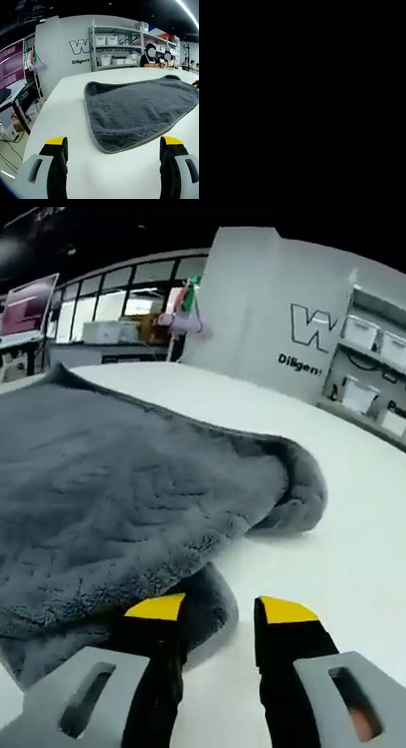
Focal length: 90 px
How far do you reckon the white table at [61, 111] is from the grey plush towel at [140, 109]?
about 26.9 cm
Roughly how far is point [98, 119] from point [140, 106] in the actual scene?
about 13.6 cm
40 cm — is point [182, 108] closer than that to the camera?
yes
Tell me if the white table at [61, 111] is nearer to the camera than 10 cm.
no
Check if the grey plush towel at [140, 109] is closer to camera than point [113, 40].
yes
